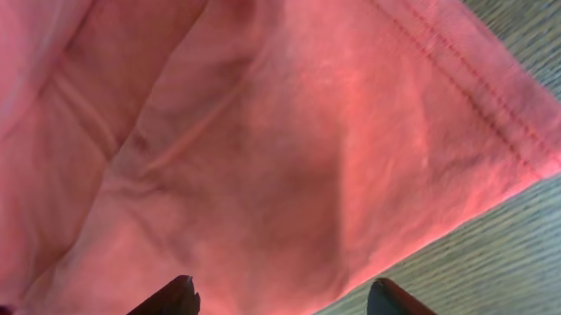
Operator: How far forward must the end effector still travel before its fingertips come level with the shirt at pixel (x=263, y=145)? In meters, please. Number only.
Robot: 0.072
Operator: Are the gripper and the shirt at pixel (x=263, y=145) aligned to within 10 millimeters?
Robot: No
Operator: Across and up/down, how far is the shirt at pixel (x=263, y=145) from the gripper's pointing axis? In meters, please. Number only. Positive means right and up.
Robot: -0.009, 0.020
